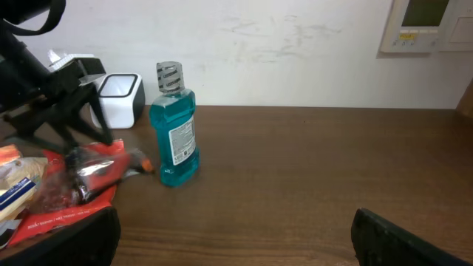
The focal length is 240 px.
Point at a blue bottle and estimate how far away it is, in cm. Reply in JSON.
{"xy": [173, 107], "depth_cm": 30.1}
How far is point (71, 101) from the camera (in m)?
0.27
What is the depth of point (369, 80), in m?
0.59
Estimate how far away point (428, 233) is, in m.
0.29
